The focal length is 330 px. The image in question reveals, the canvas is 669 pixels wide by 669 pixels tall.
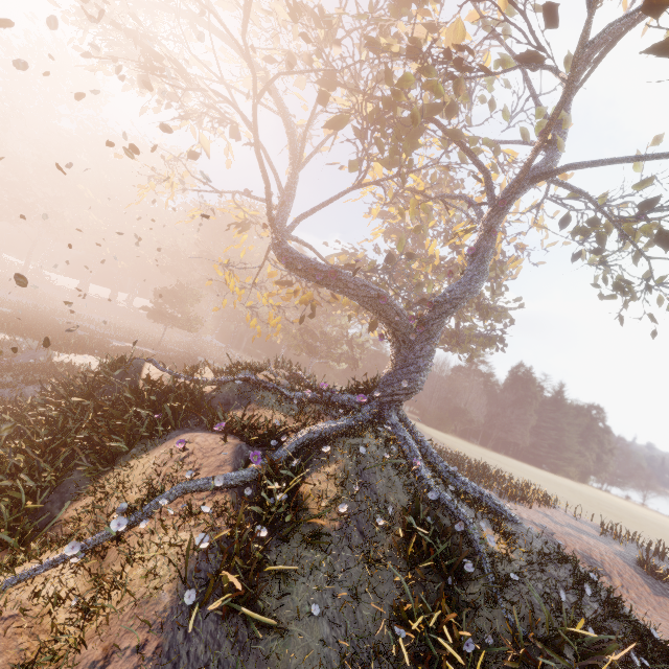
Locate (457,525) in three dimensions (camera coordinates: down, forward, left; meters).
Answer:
(4.77, 8.37, -3.07)

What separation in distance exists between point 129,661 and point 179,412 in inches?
289

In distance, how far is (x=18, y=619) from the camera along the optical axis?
5.12m

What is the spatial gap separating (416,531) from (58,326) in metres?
38.6

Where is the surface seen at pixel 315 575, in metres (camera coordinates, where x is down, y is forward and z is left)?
(4.88, 6.78, 0.39)

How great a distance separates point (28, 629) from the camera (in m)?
5.14

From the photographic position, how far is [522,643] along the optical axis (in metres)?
6.08

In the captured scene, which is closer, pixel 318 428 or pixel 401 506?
pixel 401 506

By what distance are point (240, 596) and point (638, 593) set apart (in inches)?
919

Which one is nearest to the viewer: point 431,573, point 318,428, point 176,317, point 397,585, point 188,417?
point 397,585

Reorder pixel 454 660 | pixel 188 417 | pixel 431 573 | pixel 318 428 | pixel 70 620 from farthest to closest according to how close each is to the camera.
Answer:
pixel 188 417
pixel 318 428
pixel 431 573
pixel 454 660
pixel 70 620

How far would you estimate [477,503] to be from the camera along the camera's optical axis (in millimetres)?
10719

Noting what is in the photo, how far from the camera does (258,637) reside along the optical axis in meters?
5.36

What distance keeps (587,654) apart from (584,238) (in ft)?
72.2

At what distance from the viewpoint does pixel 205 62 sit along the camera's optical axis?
23000 millimetres

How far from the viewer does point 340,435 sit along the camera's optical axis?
1131cm

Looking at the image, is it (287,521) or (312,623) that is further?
(287,521)

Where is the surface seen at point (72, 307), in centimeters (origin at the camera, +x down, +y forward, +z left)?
(-443, 5553, 4347)

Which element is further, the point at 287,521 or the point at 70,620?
the point at 287,521

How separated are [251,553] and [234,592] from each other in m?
0.83

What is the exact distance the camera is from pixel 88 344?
1072 inches

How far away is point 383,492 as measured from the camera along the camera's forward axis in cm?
947

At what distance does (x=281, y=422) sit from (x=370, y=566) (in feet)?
16.2
